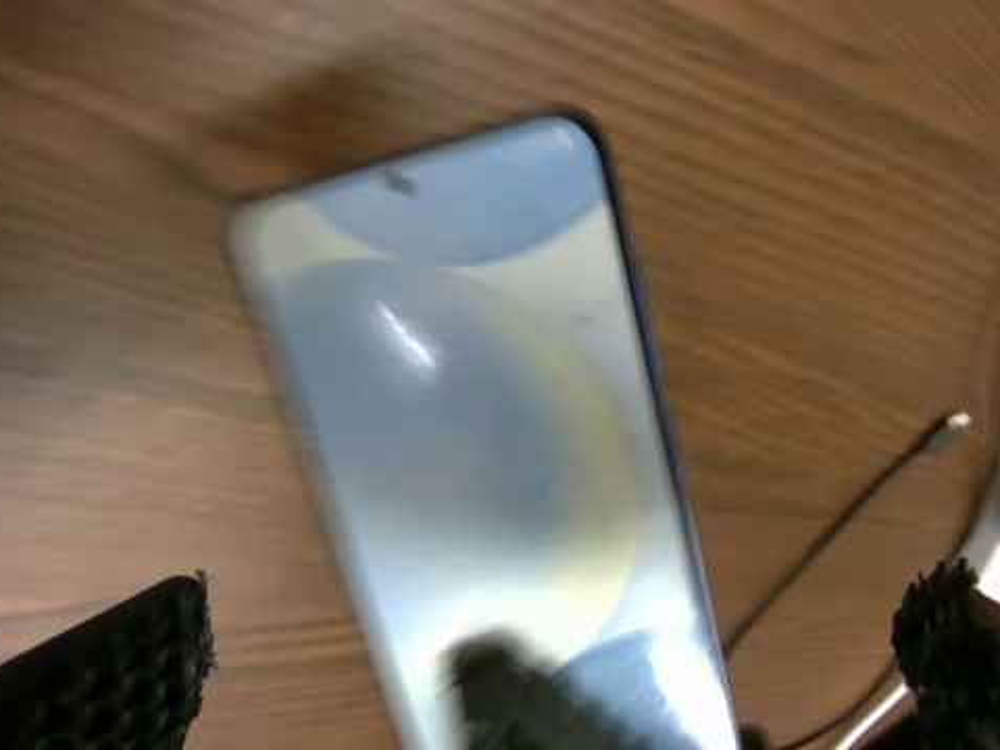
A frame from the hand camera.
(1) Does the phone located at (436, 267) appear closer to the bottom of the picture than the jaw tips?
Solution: No.
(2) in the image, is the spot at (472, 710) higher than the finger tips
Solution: No.
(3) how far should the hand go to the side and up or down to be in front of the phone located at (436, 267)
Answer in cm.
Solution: Left 1.8cm, up 3.5cm.
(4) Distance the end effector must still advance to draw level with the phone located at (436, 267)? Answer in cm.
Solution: Roughly 5.2cm.
